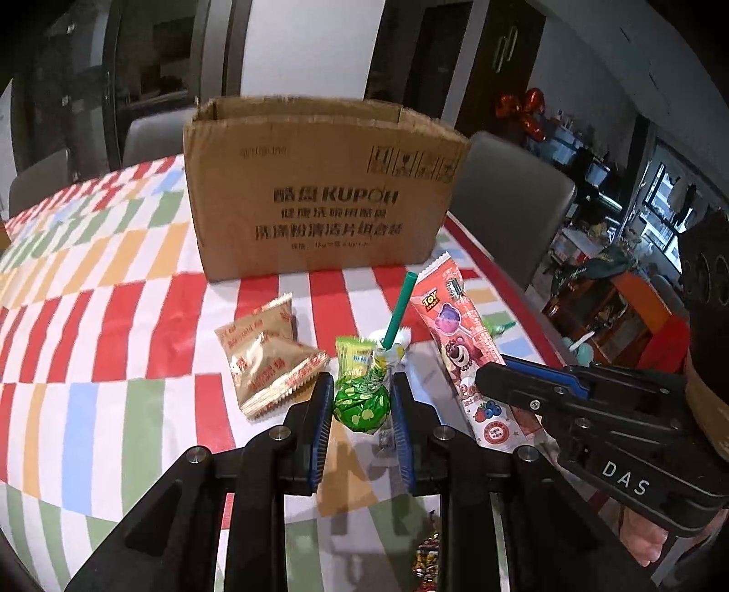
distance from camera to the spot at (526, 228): 59.1 cm
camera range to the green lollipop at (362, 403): 11.3 cm
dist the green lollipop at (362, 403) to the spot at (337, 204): 16.2 cm
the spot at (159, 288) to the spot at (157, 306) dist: 2.4 cm
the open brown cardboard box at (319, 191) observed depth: 20.1 cm
